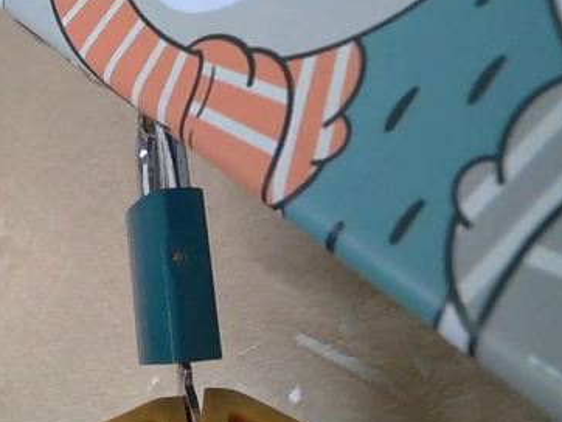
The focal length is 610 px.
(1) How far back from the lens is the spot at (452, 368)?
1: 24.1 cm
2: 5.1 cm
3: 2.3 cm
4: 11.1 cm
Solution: 4
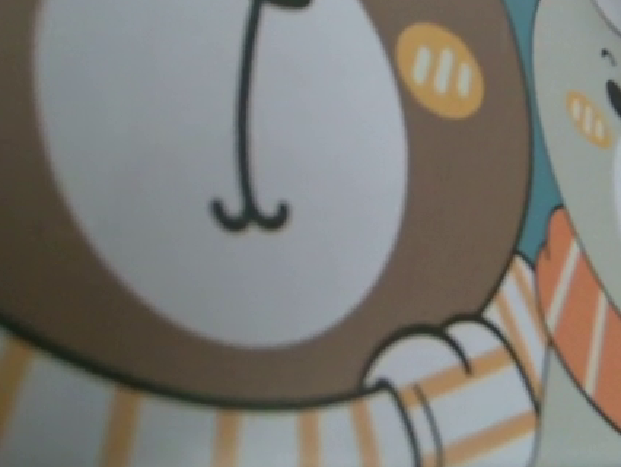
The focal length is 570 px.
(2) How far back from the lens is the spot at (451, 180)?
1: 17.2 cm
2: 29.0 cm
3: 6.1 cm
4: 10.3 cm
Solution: 3
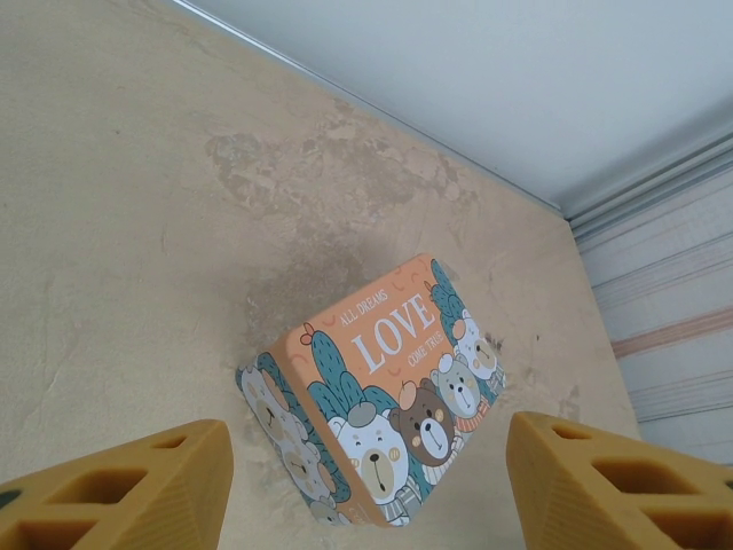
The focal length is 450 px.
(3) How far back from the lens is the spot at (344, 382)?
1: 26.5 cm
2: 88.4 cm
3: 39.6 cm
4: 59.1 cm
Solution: 1
